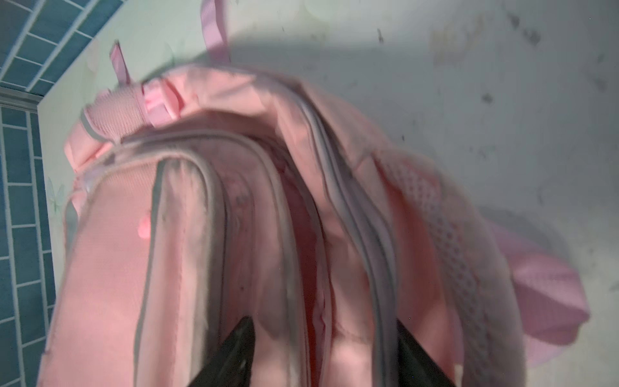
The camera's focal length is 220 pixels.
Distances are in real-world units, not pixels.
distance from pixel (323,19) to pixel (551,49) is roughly 6 inches
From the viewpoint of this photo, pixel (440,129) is 5 inches away.
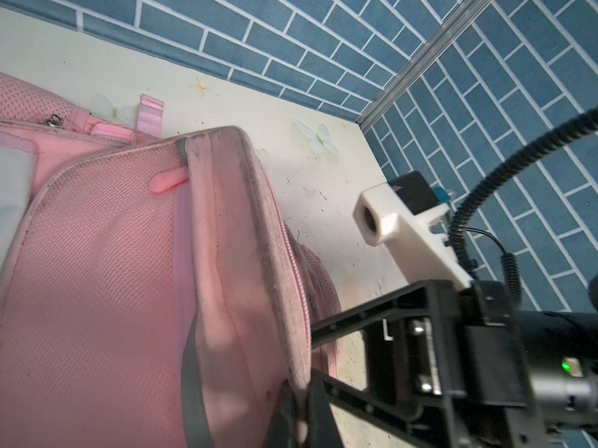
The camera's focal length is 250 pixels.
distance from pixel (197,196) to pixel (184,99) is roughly 12 inches
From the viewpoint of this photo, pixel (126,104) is 13 inches away.
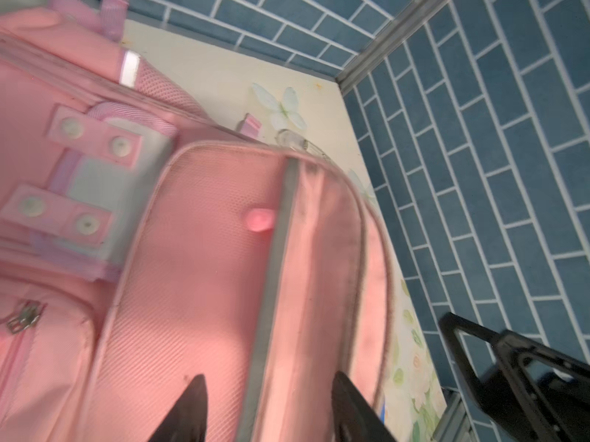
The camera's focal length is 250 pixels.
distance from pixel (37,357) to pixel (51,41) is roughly 9 inches
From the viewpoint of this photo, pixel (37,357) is 5 inches away.
